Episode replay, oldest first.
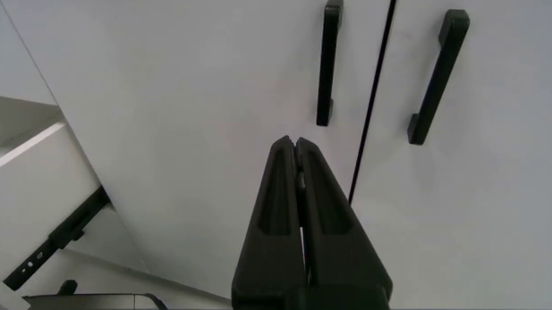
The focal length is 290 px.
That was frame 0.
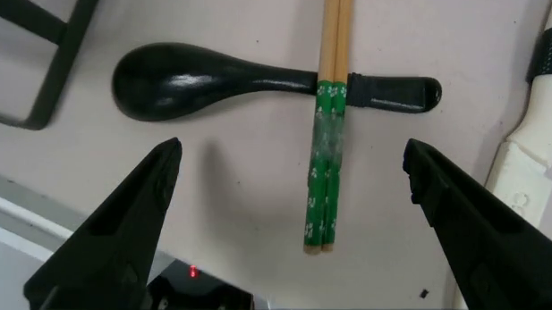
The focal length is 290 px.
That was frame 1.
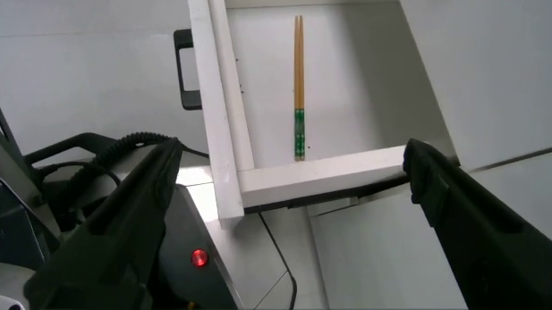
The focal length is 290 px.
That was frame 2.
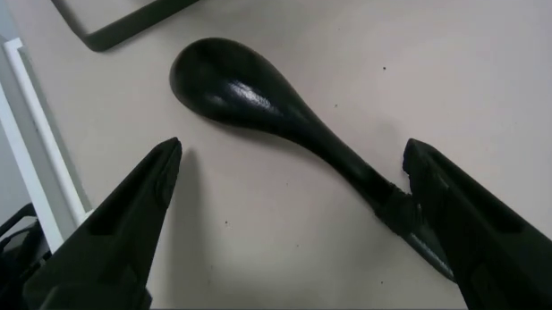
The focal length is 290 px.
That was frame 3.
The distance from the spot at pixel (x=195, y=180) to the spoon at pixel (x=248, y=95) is 4.5 cm.
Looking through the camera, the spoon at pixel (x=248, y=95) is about 11.0 cm away.
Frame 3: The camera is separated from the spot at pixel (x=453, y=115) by 14.3 cm.
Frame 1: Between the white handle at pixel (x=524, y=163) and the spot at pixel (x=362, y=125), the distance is 8.4 cm.
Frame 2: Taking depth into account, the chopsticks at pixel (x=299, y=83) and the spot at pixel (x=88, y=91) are 63.4 cm apart.
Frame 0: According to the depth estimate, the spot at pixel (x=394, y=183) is 30.0 cm from the camera.
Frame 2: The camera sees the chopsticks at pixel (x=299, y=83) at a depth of 41.4 cm.
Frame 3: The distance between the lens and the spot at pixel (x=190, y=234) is 12.0 cm.
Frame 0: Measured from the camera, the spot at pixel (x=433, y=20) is 20.3 cm away.
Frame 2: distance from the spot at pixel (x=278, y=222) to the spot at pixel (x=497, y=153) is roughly 50.2 cm
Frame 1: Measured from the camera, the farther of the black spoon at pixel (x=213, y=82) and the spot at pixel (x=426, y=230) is the spot at pixel (x=426, y=230).
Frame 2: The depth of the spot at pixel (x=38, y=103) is 72.9 cm.
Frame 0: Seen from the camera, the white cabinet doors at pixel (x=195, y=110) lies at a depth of 31.1 cm.
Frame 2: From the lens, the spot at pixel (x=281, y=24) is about 44.1 cm away.
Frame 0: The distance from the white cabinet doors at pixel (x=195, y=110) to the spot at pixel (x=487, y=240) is 34.9 cm.
